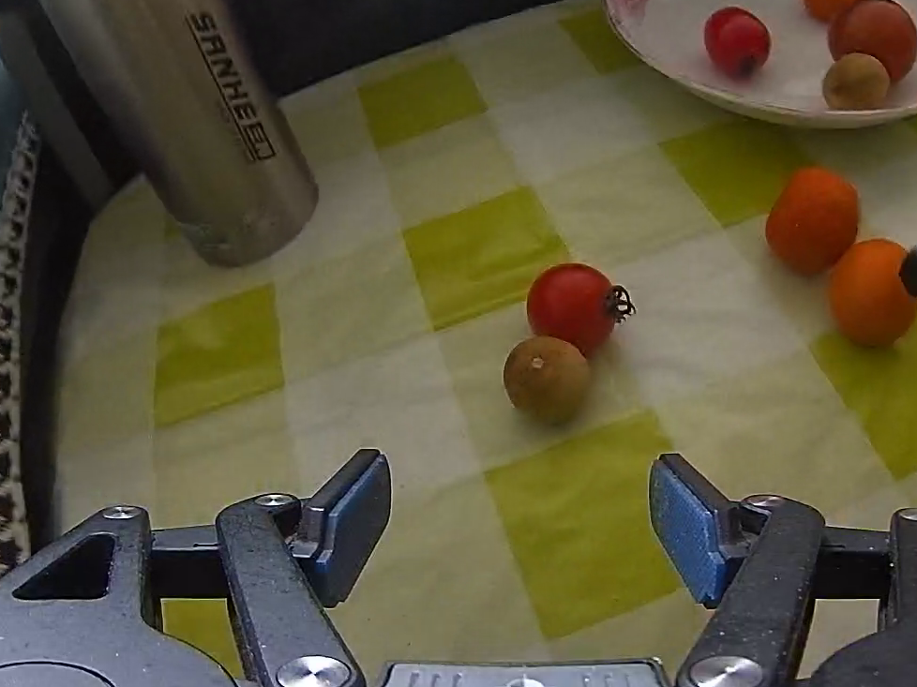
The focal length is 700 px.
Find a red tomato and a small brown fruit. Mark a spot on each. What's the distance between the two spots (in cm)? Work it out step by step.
Red tomato: at (575, 305), depth ≈ 21.2 cm
Small brown fruit: at (544, 368), depth ≈ 20.0 cm
Offset across the image ≈ 2.1 cm
Depth offset = 21.2 - 20.0 = 1.2 cm
Straight-line distance = √(offset across the image² + depth offset²) = √(2.1² + 1.2²) = 2.4 cm
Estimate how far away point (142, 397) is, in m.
0.240
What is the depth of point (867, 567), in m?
0.088
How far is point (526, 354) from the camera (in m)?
0.203
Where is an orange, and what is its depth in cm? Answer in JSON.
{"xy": [815, 216], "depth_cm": 21.5}
